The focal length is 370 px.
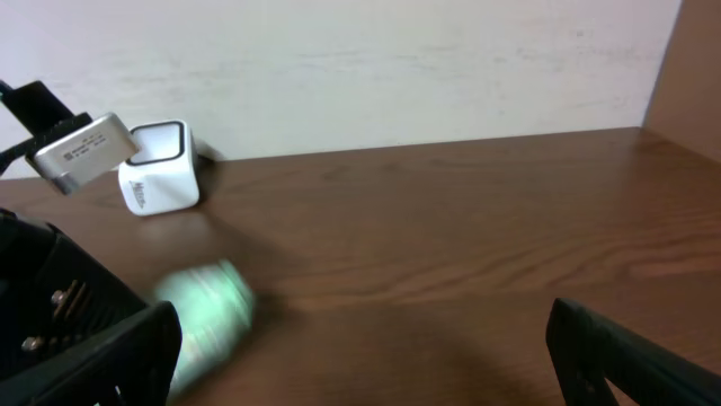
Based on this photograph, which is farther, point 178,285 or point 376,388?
point 178,285

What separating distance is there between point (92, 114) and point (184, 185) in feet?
0.782

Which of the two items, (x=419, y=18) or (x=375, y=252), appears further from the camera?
(x=419, y=18)

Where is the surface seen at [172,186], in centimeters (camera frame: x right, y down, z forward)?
(-22.9, -1.8, 45.2)

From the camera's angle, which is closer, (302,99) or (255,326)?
(255,326)

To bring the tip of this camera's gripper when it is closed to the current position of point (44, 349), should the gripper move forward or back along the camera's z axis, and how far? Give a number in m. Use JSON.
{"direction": "forward", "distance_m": 0.066}

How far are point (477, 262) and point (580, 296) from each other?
89 mm

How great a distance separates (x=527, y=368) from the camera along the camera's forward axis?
254 mm

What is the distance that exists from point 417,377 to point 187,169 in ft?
1.178

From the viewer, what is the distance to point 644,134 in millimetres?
583

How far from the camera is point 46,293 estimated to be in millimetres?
160

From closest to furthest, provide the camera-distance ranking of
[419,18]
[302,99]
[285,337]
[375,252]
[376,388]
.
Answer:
[376,388], [285,337], [375,252], [419,18], [302,99]

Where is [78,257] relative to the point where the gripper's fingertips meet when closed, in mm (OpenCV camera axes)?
(-129, -9, 73)

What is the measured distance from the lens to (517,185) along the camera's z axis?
1.551 feet

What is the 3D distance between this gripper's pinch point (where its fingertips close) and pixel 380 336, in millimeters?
204

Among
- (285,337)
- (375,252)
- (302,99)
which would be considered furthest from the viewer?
(302,99)

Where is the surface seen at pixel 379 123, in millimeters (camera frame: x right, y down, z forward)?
(35, -124, 584)

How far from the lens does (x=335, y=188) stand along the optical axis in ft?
1.626

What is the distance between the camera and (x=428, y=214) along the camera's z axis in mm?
427

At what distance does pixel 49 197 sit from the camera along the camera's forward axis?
20.84 inches

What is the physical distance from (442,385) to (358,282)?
0.119 metres

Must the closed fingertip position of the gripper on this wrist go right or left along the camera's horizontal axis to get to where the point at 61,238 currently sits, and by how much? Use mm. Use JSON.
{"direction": "left", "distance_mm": 132}

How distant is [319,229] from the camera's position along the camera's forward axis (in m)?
0.417

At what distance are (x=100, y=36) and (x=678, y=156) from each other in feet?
2.711

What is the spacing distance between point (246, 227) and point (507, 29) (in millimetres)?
455

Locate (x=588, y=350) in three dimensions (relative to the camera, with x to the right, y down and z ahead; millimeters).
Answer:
(51, 33, 80)

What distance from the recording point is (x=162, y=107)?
1.812ft
